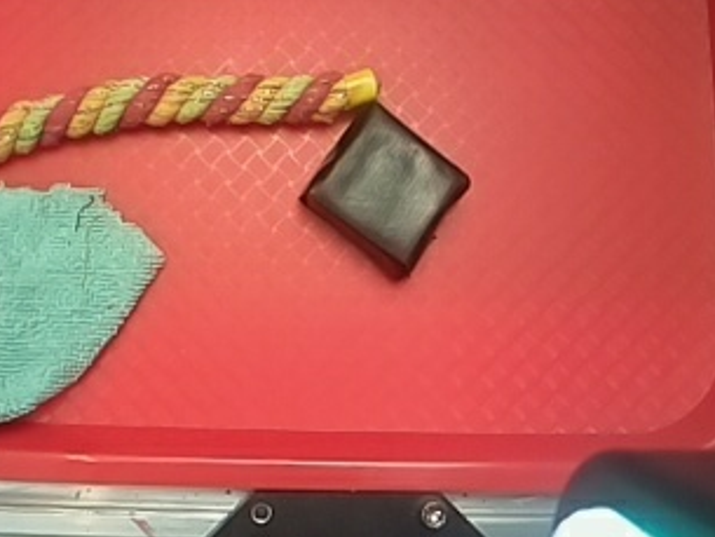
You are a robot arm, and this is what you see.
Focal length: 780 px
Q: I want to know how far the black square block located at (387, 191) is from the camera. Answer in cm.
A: 27.0
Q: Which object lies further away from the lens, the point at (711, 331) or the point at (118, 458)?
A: point at (711, 331)
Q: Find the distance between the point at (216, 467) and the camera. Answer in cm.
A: 26.9
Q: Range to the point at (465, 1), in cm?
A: 30.2
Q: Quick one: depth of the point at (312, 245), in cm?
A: 28.7
